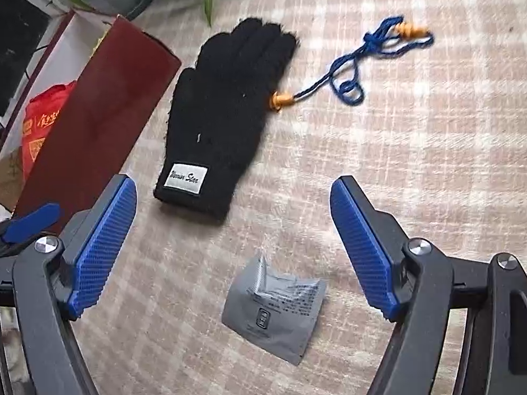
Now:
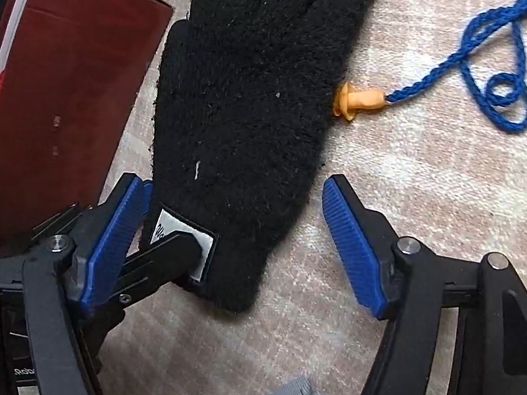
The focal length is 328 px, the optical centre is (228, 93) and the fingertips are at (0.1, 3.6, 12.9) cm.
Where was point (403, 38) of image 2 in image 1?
[304, 72]
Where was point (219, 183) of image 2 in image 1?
[210, 143]
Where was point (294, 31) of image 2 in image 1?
[253, 68]
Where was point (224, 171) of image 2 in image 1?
[213, 137]
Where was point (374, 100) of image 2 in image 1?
[289, 98]
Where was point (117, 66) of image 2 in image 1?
[143, 92]
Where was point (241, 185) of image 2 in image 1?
[222, 144]
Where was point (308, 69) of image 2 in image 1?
[259, 86]
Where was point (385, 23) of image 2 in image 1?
[296, 66]
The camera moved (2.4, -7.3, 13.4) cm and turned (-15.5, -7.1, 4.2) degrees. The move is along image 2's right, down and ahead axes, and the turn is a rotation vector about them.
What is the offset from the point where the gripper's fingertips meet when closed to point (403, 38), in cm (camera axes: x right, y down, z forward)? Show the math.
Match in image 1: (304, 72)
Lens distortion: too large to triangulate
Depth by eye ≈ 11.3 cm
Right of the camera ≈ 6.8 cm
Down from the camera ≈ -2.1 cm
Offset = (right, down, depth) − fingertips = (6.8, -2.1, 11.3) − (0.1, 3.6, 12.9) = (6.7, -5.7, -1.6) cm
If I closed now, would that point be between the fingertips? no
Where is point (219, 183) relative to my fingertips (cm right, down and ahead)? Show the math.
Match in image 1: (210, 143)
Lens distortion: small
Corrected for the turn = (210, 143) rotated by (15.5, 7.1, -4.2) degrees = (251, 53)
Disparity in y = 53 − 183 = -130 px
Pixels from centre = 53 − 93 = -40 px
Depth = (focal length × move down − pixels from centre × move ahead) / disparity = (328 × (-7.3) − (-40) × 13.4) / (-130) = (-2394.4 − (-536)) / (-130) = -1858.4 / (-130) = 14.3 cm
Right of the camera = (x − centre x) × depth / focal length = (219 − 228) × 14.3 / 328 = -0.4 cm
Down from the camera = (y − centre y) × depth / focal length = (183 − 93) × 14.3 / 328 = 3.9 cm
Offset = (right, down, depth) − fingertips = (-0.4, 3.9, 14.3) − (0.1, 3.6, 12.9) = (-0.5, 0.3, 1.4) cm
If I closed now, would that point be between the fingertips? maybe
